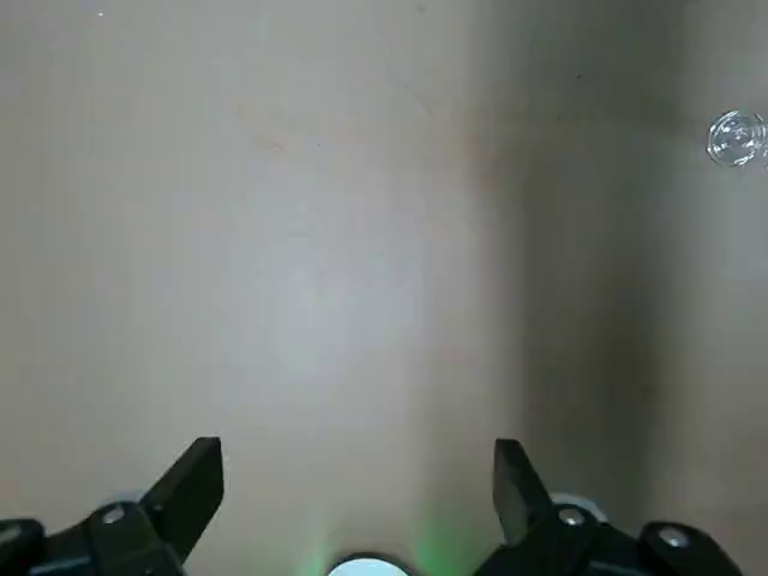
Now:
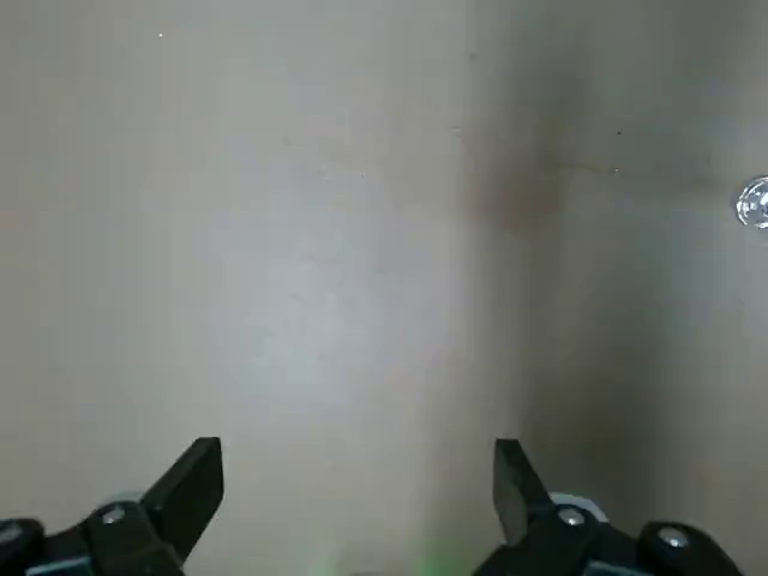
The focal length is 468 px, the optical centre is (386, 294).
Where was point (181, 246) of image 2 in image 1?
[148, 233]
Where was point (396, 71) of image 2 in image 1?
[345, 33]
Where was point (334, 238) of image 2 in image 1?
[299, 212]
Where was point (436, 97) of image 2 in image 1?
[389, 57]
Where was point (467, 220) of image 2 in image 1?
[432, 182]
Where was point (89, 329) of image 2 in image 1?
[66, 324]
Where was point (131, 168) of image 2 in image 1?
[89, 158]
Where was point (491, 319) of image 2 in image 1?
[466, 283]
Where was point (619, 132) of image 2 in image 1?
[582, 77]
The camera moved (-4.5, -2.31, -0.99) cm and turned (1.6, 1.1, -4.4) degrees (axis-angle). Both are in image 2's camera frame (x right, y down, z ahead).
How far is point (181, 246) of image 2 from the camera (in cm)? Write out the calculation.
Match in image 1: (148, 233)
Lens distortion: small
Without the rotation = (148, 233) rotated by (-1.6, -1.1, 4.4) degrees = (142, 227)
Shift in x = 142 − 181 = -39 px
Pixels from centre = 142 − 386 = -244 px
Depth = (focal length × move right − pixels from centre × move ahead) ÷ shift = (468 × (-4.5) − (-244) × (-0.99)) ÷ (-39) = (-2106 − 241.56) ÷ (-39) = -2347.56 ÷ (-39) = 60.2 cm
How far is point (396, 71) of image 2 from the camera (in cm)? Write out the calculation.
Match in image 1: (345, 33)
Lens distortion: small
Without the rotation = (345, 33) rotated by (-1.6, -1.1, 4.4) degrees = (356, 47)
Shift in x = 356 − 396 = -40 px
Pixels from centre = 356 − 386 = -30 px
Depth = (focal length × move right − pixels from centre × move ahead) ÷ shift = (468 × (-4.5) − (-30) × (-0.99)) ÷ (-40) = (-2106 − 29.7) ÷ (-40) = -2135.7 ÷ (-40) = 53.4 cm
